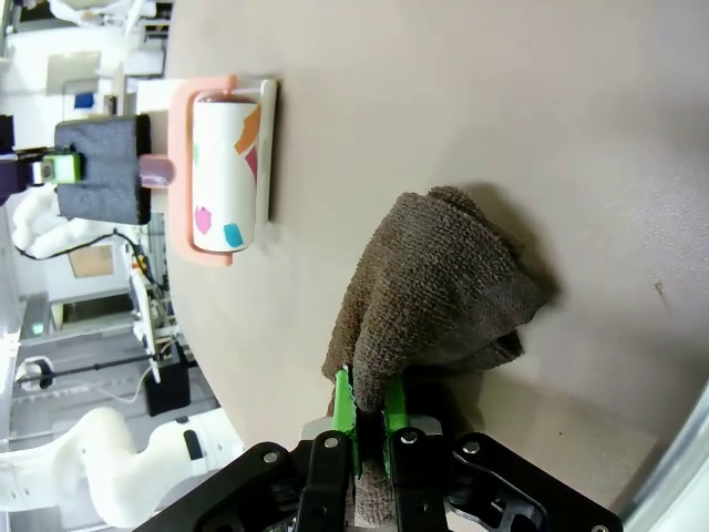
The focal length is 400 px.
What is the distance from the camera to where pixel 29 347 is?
12.265 ft

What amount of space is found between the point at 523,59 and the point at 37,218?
2.07m

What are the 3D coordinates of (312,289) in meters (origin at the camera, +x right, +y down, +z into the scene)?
(-0.027, 0.010, 0.261)

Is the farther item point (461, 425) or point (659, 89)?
point (461, 425)

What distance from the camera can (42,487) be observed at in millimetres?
465

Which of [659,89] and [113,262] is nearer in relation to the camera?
[659,89]

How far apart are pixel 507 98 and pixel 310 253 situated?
16.0 centimetres

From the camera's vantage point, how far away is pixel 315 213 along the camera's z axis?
24.4 centimetres

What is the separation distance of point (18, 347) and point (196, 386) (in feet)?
9.77

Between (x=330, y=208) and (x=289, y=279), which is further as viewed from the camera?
(x=289, y=279)

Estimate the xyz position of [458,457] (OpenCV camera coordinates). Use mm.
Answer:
(25, 45, 90)

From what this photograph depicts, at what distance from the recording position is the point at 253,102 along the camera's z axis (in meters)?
0.25

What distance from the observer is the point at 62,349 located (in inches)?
151.93

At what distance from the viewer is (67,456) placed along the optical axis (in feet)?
1.79

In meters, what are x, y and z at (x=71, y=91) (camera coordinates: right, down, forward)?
(-3.181, -2.045, 3.424)

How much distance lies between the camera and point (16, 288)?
3.82m

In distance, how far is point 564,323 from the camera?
123 millimetres

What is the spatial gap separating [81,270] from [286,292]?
2.73 m

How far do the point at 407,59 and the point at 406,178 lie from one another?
0.06 meters

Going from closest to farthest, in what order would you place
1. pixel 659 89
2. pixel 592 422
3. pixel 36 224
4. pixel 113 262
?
pixel 659 89
pixel 592 422
pixel 36 224
pixel 113 262

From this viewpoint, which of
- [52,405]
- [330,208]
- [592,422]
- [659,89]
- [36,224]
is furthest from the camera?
[52,405]

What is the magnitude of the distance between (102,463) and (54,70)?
470.0 centimetres

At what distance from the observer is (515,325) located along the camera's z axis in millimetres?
126
